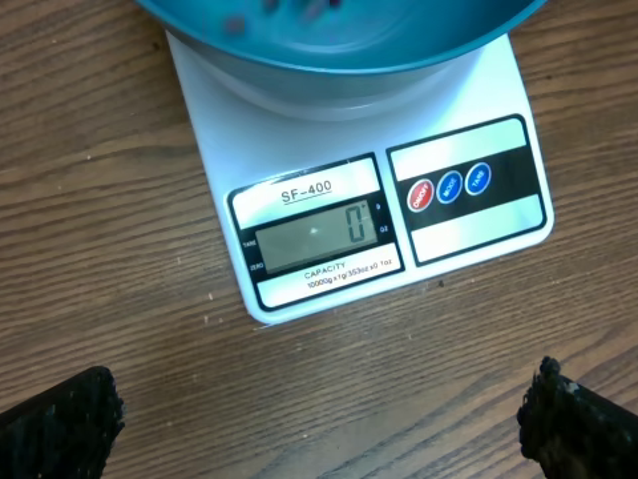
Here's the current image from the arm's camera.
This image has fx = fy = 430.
The photo places point x=418, y=435 at a depth of 8.2 inches.
The camera's distance to point x=105, y=182 comes out to 8.1 inches.
Judging by eye, point x=72, y=397 is 3.2 inches from the camera.
From where the picture was taken, point x=141, y=198 is about 8.1 inches away.
The straight-line distance between point x=105, y=182 and point x=141, y=198 is 0.7 inches.
From where the picture was taken, point x=255, y=391 is about 8.1 inches away.
distance from point x=192, y=141 to point x=418, y=435 is roughly 7.1 inches
Judging by eye, point x=19, y=310 is 7.9 inches from the camera.
